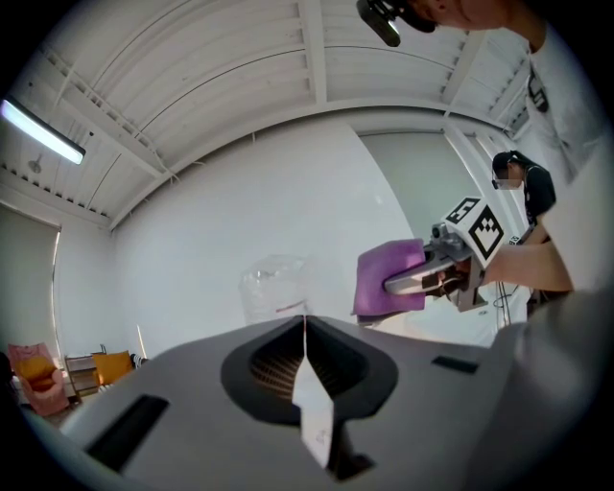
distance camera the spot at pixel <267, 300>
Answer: 17.6in.
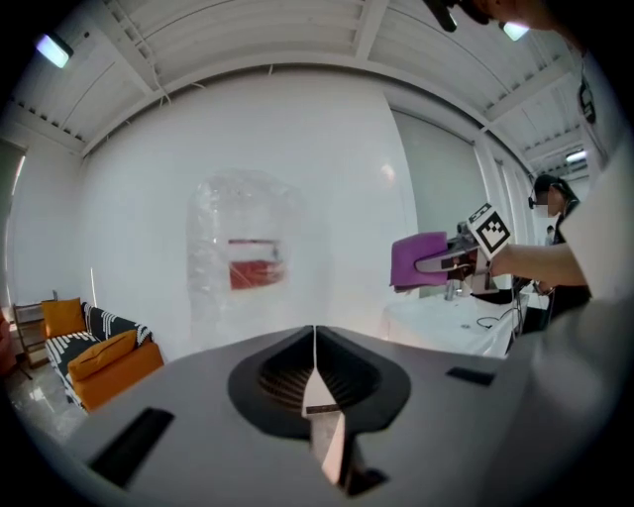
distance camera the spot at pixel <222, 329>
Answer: 10.5in.
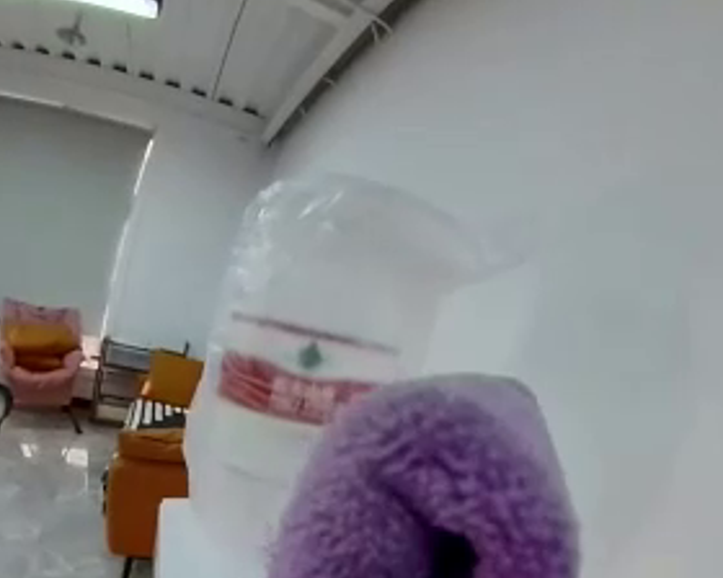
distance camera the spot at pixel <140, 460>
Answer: 48.2in.
